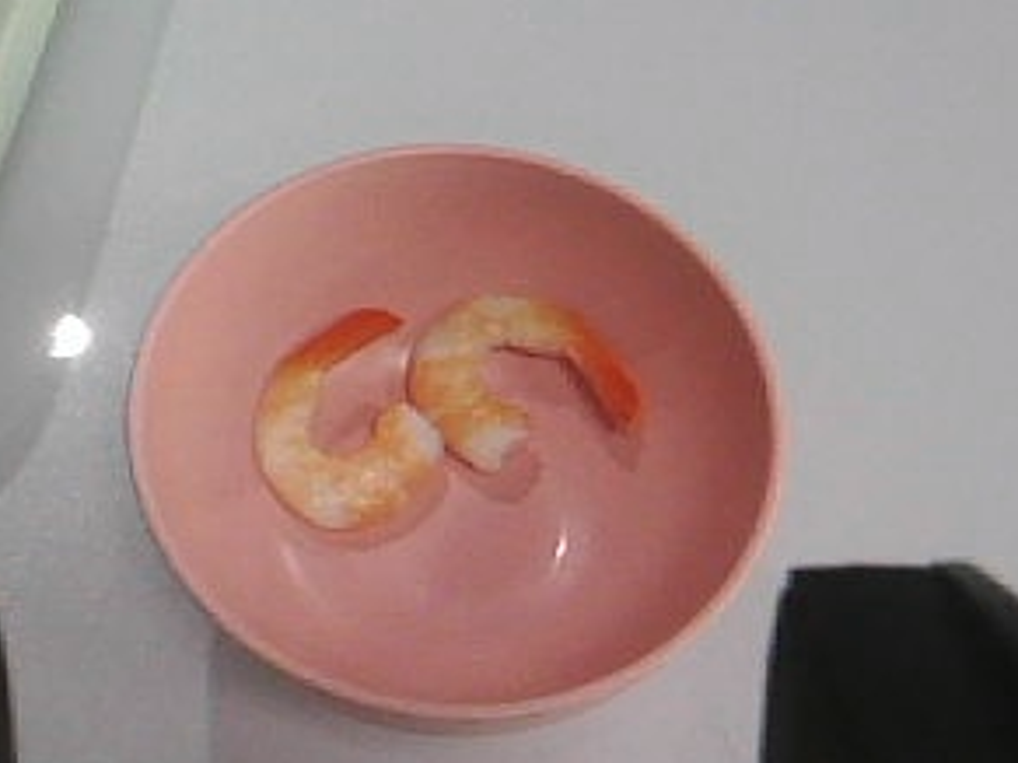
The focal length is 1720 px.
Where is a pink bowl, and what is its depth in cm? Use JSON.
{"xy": [536, 582], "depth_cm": 38.4}
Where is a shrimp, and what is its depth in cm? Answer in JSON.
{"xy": [341, 488], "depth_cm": 39.0}
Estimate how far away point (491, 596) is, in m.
0.38
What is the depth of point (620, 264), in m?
0.39
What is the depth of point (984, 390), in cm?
42.4
